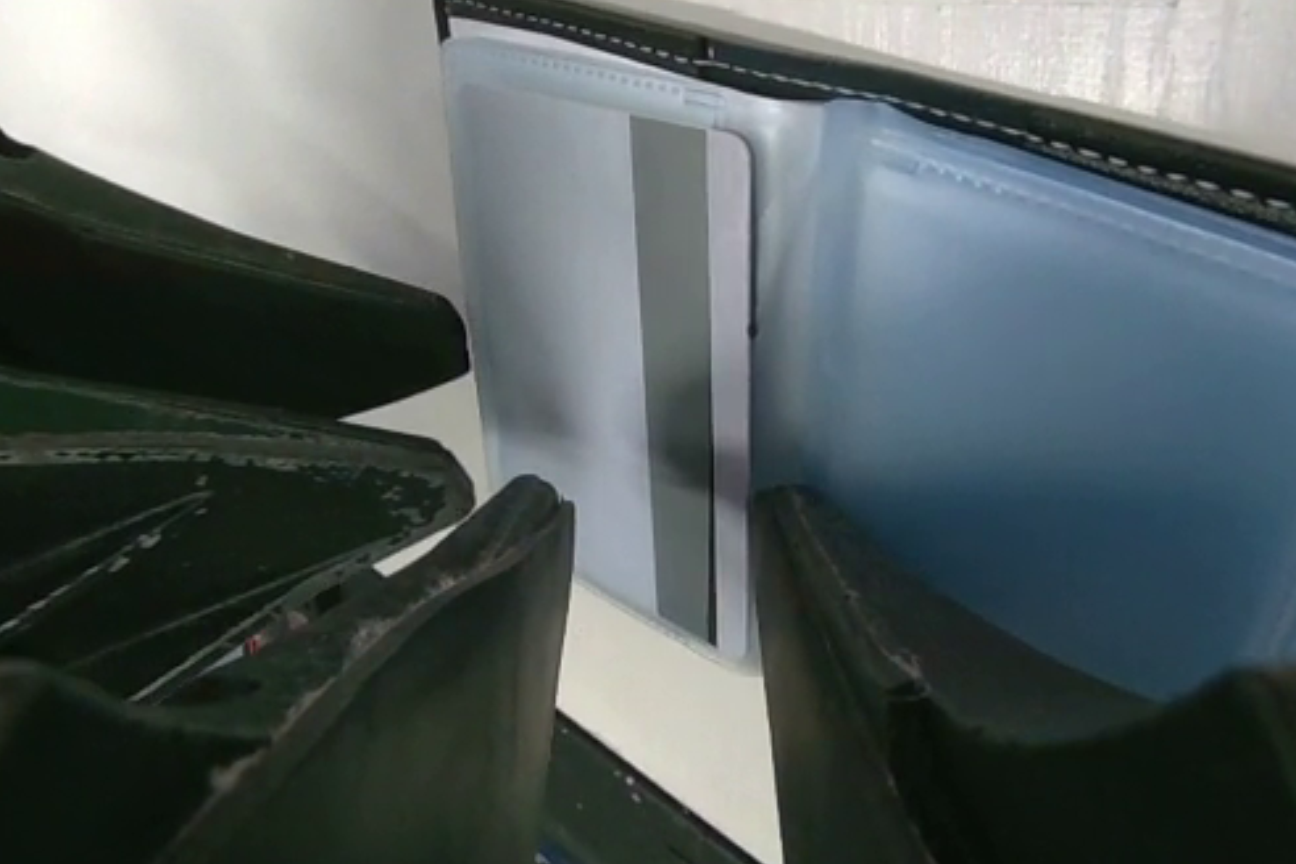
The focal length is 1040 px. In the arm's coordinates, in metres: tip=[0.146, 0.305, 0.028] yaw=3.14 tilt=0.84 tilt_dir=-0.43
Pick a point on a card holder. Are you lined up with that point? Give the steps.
Card holder: pixel (1181, 435)
Where the gripper would land if lowered straight down: (706, 477)
Offset right in the image ≈ 0.061 m
Offset up in the image ≈ 0.036 m
Image right, in the arm's axes = (cos(yaw), sin(yaw)) = (cos(3.14), sin(3.14)) = (-1.000, 0.002)
Image up, in the arm's axes = (-sin(yaw), cos(yaw)) = (-0.002, -1.000)
Move = offset right × image right + offset up × image up = 0.061 × (-1.000, 0.002) + 0.036 × (-0.002, -1.000) = (-0.061, -0.036) m
Target = tip + move = (0.146, 0.305) + (-0.061, -0.036) = (0.085, 0.269) m
Length of the move = √((-0.061)² + (-0.036)²) = 0.071 m
Lined up (within 0.02 m)? 0.071 ≥ 0.02, so no
